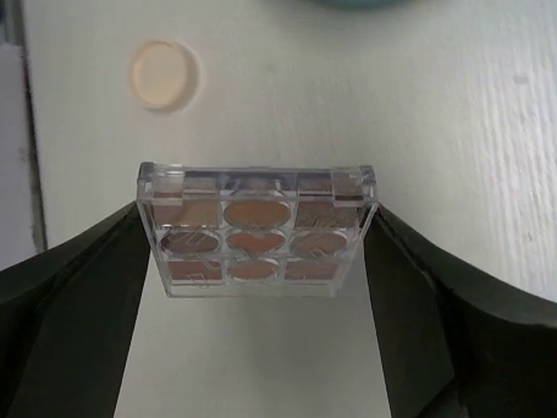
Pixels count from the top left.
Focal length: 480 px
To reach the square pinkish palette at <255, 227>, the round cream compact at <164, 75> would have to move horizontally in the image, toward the right.
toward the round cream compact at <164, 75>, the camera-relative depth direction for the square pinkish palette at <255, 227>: farther
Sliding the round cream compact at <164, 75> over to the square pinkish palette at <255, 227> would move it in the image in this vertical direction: down.
